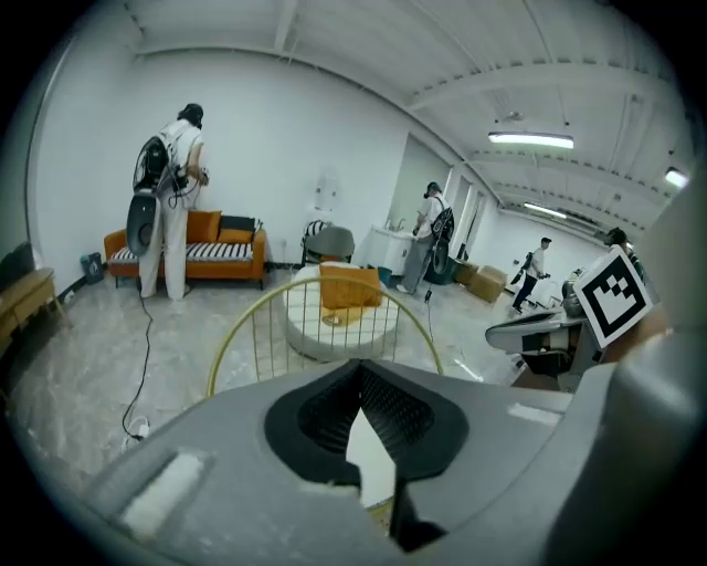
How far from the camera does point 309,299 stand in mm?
1198

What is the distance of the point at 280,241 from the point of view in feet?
6.665

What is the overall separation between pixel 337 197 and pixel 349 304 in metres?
1.561

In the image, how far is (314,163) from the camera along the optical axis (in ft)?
5.894

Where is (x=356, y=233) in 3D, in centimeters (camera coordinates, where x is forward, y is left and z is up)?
(248.9, 0.4, 70.3)

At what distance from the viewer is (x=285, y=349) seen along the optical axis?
1.033 metres

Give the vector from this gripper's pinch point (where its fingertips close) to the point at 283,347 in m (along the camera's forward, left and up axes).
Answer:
(0.932, 0.506, -0.408)

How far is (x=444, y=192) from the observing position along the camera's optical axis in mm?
3132

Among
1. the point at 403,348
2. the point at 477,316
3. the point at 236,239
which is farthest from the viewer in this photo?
the point at 477,316

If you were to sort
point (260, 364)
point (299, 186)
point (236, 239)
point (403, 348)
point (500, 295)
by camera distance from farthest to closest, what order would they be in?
point (500, 295) > point (299, 186) > point (236, 239) > point (403, 348) > point (260, 364)

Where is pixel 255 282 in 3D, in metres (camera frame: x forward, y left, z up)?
(1.692, 1.116, -0.027)

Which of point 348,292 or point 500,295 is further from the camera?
point 500,295

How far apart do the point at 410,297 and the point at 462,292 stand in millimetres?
1645

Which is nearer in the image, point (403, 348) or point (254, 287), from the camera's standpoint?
point (403, 348)

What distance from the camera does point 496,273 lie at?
3.212m

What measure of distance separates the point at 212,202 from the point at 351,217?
70.98 inches

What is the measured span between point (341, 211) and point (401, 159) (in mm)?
1314

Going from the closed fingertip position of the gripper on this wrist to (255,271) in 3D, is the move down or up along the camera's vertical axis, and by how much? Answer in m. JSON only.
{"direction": "up", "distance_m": 0.134}

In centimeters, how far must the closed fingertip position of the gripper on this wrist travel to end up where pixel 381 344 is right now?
110.4

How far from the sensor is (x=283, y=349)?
3.374ft

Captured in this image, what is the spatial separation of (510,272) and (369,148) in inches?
225.39

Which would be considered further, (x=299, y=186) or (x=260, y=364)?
(x=299, y=186)

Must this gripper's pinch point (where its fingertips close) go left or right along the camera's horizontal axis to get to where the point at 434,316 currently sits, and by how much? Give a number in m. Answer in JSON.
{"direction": "right", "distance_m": 0.961}

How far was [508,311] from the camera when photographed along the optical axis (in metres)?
2.827

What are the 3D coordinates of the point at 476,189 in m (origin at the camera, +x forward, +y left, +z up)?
(3.488, -3.118, 2.352)

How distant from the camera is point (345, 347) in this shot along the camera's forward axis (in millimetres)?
976

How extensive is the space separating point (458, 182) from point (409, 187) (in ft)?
4.791
